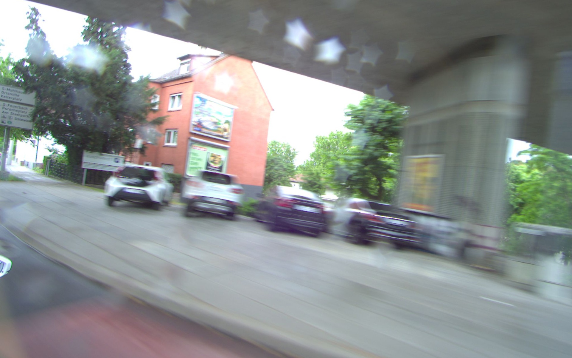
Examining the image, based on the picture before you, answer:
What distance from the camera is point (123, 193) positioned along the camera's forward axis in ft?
31.5

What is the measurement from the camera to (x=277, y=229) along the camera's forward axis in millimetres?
9937

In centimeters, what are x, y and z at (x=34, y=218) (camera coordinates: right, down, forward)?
(-556, 66, 645)

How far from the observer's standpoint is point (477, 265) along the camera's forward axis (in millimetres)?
8338

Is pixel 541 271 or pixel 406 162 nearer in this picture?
pixel 541 271

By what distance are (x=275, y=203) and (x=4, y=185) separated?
1246 centimetres

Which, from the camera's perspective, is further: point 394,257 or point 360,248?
point 360,248

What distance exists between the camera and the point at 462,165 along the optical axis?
865 centimetres

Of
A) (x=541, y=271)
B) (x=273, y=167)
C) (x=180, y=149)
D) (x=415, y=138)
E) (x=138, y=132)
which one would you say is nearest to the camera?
(x=541, y=271)

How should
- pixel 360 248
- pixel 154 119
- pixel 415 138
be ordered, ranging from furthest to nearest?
pixel 154 119 → pixel 415 138 → pixel 360 248

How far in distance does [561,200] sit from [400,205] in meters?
34.6

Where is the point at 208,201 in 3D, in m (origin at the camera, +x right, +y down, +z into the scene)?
(-2.46, 0.42, 9.13)

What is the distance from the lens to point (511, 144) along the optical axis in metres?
8.48

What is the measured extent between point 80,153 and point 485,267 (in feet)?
69.3

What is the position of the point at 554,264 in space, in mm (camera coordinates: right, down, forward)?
(5473, 1523, 6013)

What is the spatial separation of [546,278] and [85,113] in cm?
2220

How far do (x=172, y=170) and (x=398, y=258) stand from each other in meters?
20.1

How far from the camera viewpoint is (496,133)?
832cm

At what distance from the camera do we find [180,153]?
22825 mm

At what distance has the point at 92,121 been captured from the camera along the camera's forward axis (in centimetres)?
1871

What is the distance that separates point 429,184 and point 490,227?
2080 millimetres

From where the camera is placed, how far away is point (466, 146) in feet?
28.2
